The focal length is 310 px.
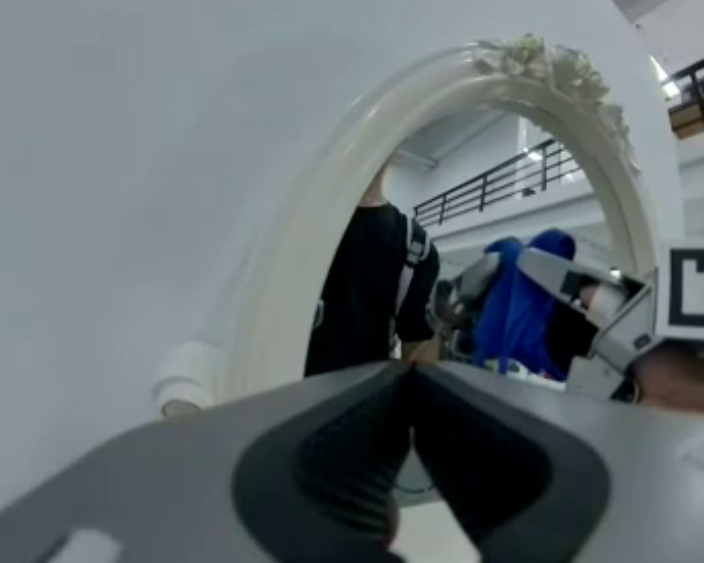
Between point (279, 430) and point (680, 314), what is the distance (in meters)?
0.212

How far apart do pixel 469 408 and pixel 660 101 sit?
974mm

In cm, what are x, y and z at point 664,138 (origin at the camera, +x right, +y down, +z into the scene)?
(72.9, -30.1, 45.2)

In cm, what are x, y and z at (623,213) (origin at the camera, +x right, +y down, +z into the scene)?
(36.6, -7.5, 31.8)

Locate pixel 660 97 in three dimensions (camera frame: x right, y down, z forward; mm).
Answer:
(803, -445, 471)

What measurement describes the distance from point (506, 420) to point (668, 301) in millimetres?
163

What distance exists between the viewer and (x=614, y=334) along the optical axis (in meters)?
0.163

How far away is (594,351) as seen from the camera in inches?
7.05

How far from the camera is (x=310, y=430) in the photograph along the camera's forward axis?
0.236ft

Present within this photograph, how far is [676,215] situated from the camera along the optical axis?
447 millimetres

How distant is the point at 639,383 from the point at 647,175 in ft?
1.691

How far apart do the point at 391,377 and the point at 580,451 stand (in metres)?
0.061

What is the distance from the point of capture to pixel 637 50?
17.94 inches

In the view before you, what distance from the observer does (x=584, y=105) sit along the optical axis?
0.904ft

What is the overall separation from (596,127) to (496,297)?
0.878ft

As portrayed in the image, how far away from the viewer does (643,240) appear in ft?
1.029

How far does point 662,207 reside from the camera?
0.418 metres

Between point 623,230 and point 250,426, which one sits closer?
point 250,426

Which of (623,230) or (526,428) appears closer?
(526,428)

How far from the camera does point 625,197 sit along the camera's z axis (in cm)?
30.8
